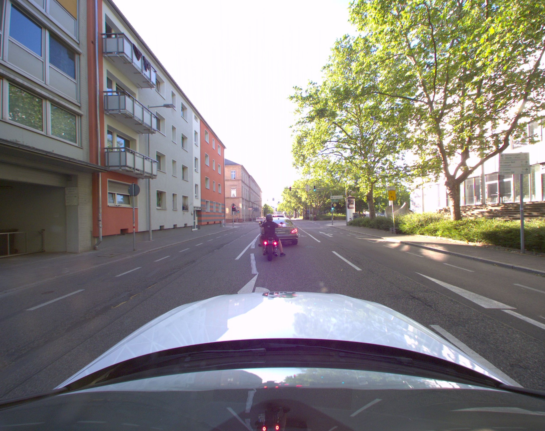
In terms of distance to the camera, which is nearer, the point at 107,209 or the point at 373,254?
the point at 373,254

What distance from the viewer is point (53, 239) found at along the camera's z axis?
357 inches

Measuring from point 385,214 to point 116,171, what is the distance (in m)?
18.7

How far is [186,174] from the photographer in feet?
63.0

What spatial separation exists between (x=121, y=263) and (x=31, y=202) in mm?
6008

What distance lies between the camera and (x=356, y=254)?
314 inches

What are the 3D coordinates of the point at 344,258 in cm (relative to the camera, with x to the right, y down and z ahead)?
(239, 153, 712)

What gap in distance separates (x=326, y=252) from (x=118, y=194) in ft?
38.1

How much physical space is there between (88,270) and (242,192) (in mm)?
45146

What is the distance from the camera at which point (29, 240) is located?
857 cm

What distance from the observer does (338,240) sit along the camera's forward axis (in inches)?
481

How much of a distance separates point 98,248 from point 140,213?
11.0 ft

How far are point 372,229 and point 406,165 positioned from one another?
6222 mm

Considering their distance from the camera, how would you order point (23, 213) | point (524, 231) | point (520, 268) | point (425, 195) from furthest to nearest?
point (425, 195), point (23, 213), point (524, 231), point (520, 268)

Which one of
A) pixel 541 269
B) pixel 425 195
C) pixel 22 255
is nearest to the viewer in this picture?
pixel 541 269

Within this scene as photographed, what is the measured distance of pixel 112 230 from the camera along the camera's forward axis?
1040 cm

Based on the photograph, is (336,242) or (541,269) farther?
(336,242)

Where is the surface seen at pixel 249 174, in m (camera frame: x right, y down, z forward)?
(-7.75, -11.35, 59.54)

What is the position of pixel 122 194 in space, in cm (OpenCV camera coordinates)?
(-891, -110, 1183)

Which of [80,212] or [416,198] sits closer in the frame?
[80,212]

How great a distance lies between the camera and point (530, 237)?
7.17 m

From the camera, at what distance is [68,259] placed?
7645 millimetres

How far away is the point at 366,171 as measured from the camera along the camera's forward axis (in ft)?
60.8
